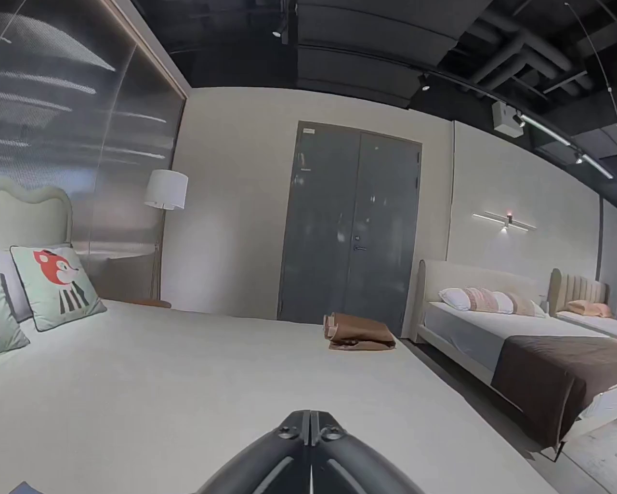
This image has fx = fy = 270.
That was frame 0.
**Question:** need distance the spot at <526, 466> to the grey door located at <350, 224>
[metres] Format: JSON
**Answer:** {"value_m": 2.75}

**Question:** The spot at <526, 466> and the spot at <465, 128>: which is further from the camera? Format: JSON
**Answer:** {"value": "spot at <465, 128>"}

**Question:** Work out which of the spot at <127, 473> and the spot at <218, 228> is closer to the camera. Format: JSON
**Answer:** {"value": "spot at <127, 473>"}

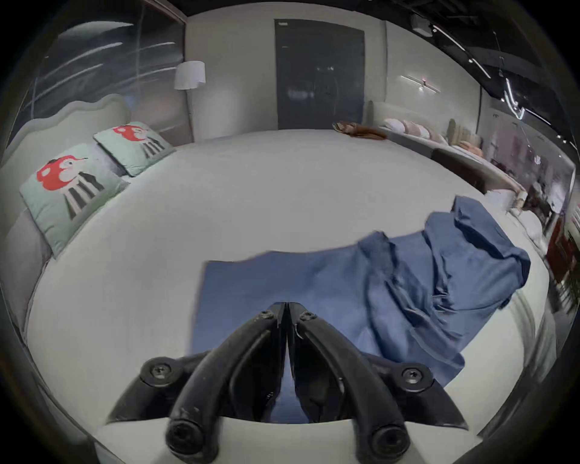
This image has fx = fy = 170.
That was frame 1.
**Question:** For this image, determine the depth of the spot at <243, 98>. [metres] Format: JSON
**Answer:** {"value_m": 2.00}

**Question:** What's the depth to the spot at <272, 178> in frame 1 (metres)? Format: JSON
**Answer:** {"value_m": 0.36}

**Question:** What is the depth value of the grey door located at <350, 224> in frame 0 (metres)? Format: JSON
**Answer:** {"value_m": 2.97}

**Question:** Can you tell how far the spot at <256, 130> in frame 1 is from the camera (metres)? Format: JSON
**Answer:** {"value_m": 2.37}

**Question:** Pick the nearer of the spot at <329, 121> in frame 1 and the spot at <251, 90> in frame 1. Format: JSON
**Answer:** {"value": "spot at <251, 90> in frame 1"}

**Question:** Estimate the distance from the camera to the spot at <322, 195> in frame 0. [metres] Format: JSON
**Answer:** {"value_m": 2.96}

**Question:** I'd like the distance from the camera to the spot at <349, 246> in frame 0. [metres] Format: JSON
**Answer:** {"value_m": 2.97}

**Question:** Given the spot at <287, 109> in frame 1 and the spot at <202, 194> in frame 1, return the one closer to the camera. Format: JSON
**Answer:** {"value": "spot at <202, 194> in frame 1"}

